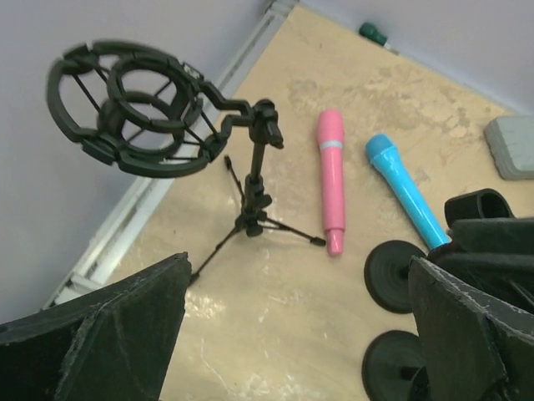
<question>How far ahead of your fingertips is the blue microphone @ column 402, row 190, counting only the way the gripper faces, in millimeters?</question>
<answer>312mm</answer>
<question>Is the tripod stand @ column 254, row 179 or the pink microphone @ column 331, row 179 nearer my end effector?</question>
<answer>the tripod stand</answer>
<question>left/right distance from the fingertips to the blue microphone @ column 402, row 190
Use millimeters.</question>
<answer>right: 141mm</answer>
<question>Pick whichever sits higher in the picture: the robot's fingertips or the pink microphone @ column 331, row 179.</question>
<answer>the pink microphone @ column 331, row 179</answer>
